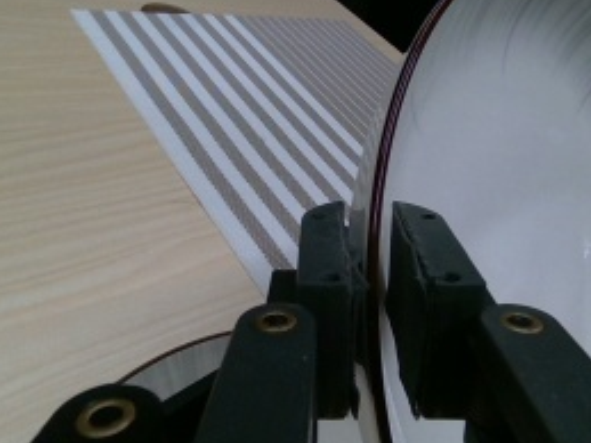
Prompt: Which object lies further away from the lens, the plate near <537, 188> or the spot at <231, 409>?
Response: The plate near <537, 188>

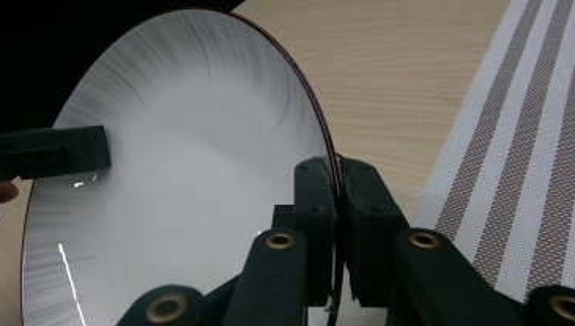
Prompt: Which object lies further away from the lens, the spot at <196, 225> or the spot at <325, 243>?
Response: The spot at <196, 225>

